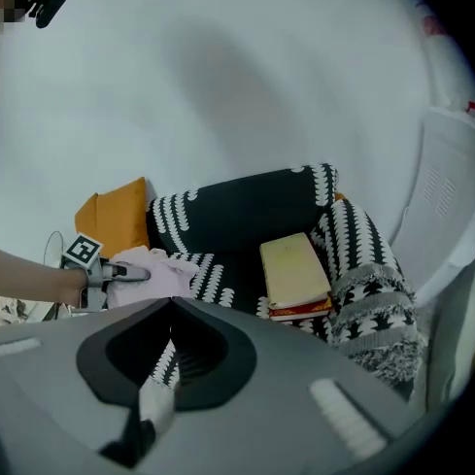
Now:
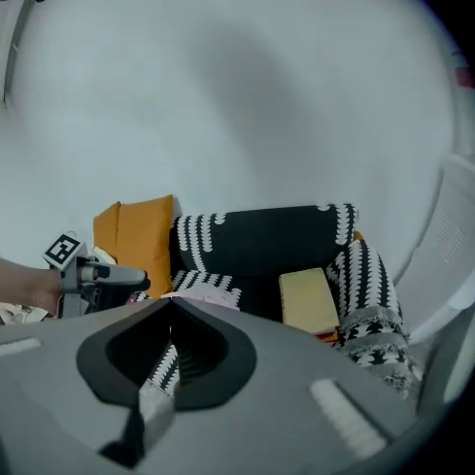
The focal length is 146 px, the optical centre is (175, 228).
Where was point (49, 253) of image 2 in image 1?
moved
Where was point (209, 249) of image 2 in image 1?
[186, 227]
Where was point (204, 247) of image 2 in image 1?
[181, 226]
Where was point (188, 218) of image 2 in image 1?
[163, 199]
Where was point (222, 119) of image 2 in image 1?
[181, 92]
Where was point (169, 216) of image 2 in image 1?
[143, 199]
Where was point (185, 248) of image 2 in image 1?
[163, 230]
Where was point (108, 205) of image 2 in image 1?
[86, 198]
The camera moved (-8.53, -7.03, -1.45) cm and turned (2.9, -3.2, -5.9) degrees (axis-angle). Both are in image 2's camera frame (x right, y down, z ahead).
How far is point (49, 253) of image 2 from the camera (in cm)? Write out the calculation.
Match in image 1: it moved, so can't triangulate
Estimated depth: about 23.0 cm
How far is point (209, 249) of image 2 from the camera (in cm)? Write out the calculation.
Match in image 1: (186, 227)
Lens distortion: small
Without the rotation = (186, 227) rotated by (-2.9, 3.2, 5.9) degrees = (194, 236)
Disparity in x = 194 - 209 = -15 px
Pixels from centre = 194 - 175 = 19 px
Depth = (focal length * move right - pixels from centre * move ahead) / disparity = (146 * (-8.53) - 19 * (-1.45)) / (-15) = (-1245.38 - (-27.55)) / (-15) = -1217.83 / (-15) = 81.2 cm
